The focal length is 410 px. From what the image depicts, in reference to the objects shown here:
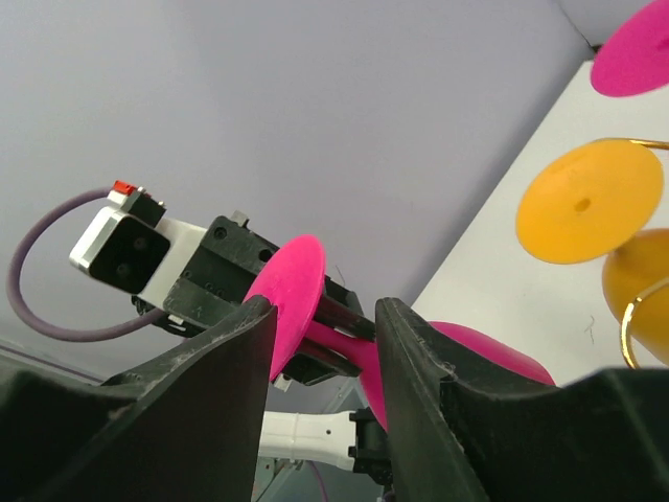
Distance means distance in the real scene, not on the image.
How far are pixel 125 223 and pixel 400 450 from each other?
0.683ft

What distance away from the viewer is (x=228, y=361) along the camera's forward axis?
83mm

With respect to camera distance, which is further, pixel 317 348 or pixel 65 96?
pixel 65 96

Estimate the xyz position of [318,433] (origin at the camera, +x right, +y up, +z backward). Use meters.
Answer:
(-0.018, -0.248, -0.545)

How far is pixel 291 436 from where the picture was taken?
0.534 metres

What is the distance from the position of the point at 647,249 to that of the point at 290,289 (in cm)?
21.0

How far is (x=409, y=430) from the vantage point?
0.087 meters

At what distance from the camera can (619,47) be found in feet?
0.807

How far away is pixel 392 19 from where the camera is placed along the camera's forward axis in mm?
674

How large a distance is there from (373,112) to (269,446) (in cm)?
55.2

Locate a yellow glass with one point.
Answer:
(591,202)

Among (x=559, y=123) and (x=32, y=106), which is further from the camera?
(x=559, y=123)

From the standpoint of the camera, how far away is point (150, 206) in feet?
0.837

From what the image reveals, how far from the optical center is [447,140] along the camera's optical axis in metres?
0.781

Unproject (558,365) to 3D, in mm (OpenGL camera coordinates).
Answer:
(298, -154, -533)

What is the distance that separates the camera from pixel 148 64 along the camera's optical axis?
1.935 feet

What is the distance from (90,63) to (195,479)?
2.179ft

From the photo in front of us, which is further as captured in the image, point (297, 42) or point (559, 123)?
point (559, 123)
